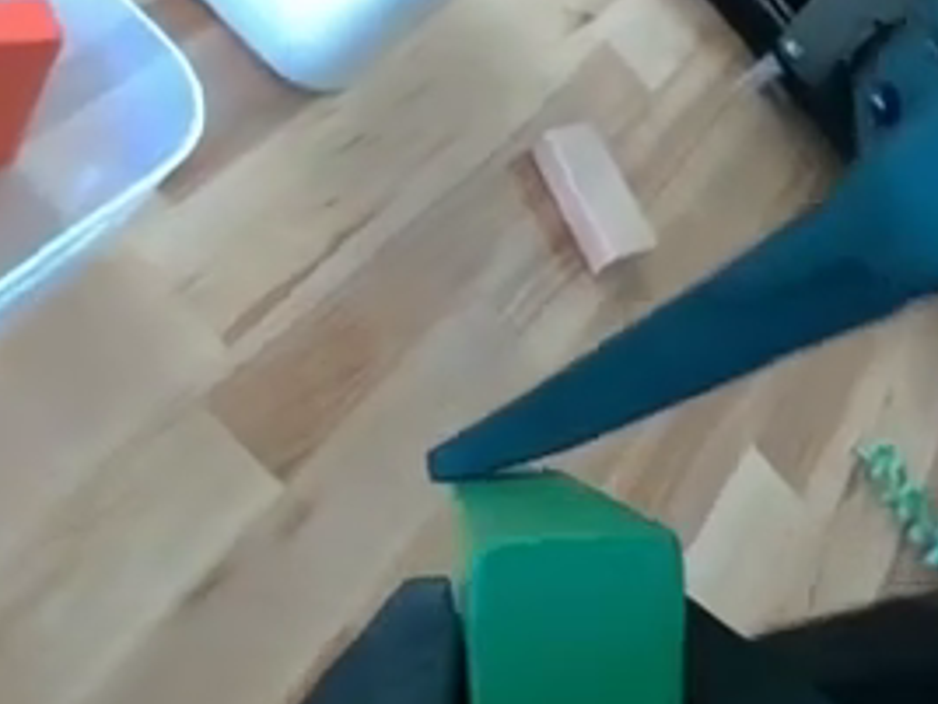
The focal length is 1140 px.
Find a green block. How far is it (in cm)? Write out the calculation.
Pixel: (575, 576)
Edge pixels: (471, 691), (684, 683)
Apparent span = √((684 − 471)² + (691 − 683)²) = 213 px
True span ≈ 1.5 cm
Distance from the camera = focal length × true span ÷ apparent span = 1140 × 1.5 ÷ 213 = 8.0 cm
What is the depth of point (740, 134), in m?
0.560
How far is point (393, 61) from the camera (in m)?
0.455
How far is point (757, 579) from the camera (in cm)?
46.0
